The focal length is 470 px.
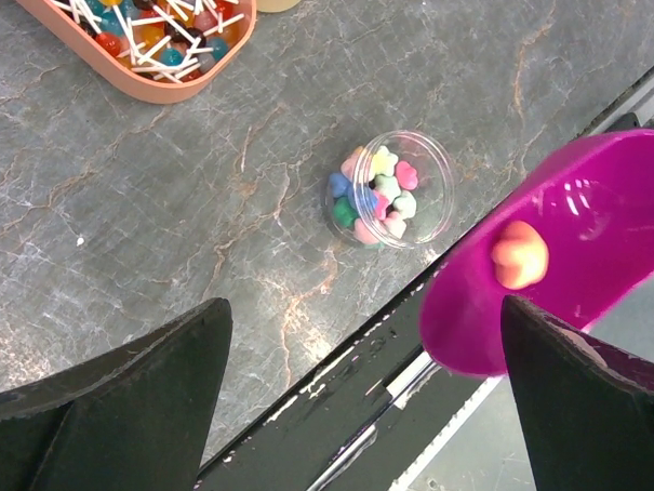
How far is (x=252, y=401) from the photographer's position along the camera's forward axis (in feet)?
1.075

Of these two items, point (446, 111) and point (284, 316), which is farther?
point (446, 111)

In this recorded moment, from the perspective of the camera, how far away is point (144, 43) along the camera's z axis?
0.291 m

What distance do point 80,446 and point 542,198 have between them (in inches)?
6.12

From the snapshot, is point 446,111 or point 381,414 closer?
point 381,414

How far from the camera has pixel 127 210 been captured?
0.983ft

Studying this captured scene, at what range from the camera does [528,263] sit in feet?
0.503

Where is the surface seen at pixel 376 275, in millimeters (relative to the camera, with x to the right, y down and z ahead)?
(41, 24, 375)

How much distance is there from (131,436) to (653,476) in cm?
8.8

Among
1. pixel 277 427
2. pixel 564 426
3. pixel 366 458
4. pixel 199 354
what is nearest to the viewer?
pixel 564 426

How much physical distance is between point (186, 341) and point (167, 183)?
0.216 m

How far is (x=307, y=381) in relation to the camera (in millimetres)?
349

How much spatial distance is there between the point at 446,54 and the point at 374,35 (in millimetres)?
77

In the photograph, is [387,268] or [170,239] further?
[387,268]

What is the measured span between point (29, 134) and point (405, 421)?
32.6 centimetres

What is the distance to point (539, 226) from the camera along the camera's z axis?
6.59 inches

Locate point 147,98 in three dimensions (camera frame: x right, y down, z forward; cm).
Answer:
(-10.7, -8.8, 29.1)

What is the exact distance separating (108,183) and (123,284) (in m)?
0.063

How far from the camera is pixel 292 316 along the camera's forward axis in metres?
0.343

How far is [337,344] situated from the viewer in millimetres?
358

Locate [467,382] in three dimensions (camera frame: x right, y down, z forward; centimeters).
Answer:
(12.6, 12.2, 40.6)

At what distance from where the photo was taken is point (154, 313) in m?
0.304

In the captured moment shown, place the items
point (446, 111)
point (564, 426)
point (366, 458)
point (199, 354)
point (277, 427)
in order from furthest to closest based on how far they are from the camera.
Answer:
point (446, 111)
point (366, 458)
point (277, 427)
point (199, 354)
point (564, 426)
